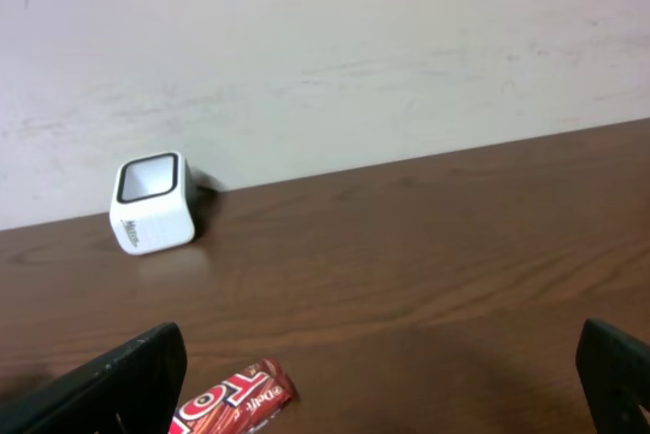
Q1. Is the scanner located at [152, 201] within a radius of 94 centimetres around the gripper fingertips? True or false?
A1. true

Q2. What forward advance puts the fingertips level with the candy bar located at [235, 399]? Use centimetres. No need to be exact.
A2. About 11 centimetres, forward only.

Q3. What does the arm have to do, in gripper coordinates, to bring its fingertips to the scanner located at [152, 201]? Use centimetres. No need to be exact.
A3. The gripper should go 26 centimetres left, 10 centimetres down and 35 centimetres forward.

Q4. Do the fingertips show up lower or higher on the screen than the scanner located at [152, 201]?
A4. The fingertips are lower in the picture.

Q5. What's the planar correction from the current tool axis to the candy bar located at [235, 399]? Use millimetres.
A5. Go 93 millimetres left and 144 millimetres down.

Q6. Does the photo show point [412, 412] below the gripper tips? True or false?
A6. True.

